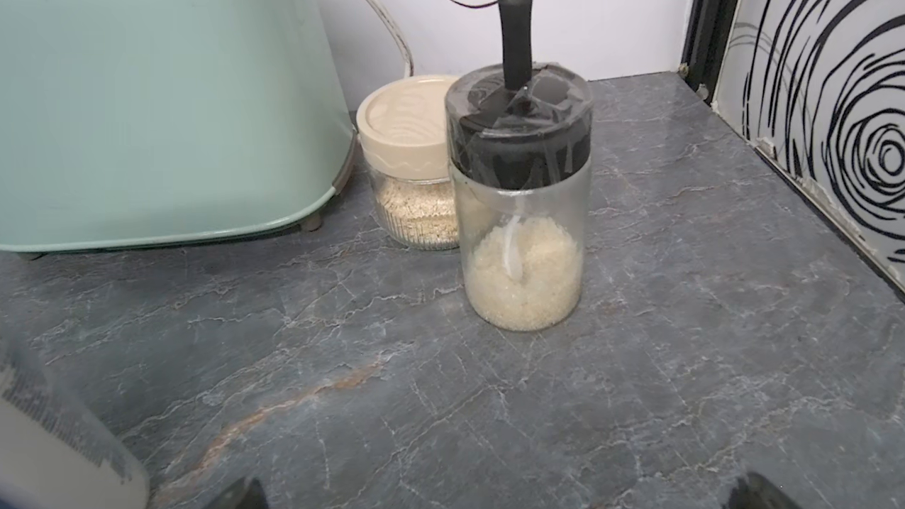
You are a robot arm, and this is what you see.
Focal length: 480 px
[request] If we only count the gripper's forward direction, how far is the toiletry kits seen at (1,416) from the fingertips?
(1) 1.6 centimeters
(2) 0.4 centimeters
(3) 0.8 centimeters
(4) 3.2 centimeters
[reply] 4
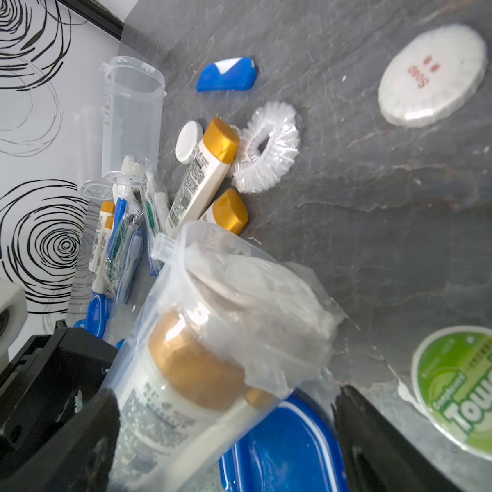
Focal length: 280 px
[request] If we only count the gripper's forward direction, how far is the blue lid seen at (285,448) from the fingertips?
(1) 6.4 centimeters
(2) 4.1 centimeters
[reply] 2
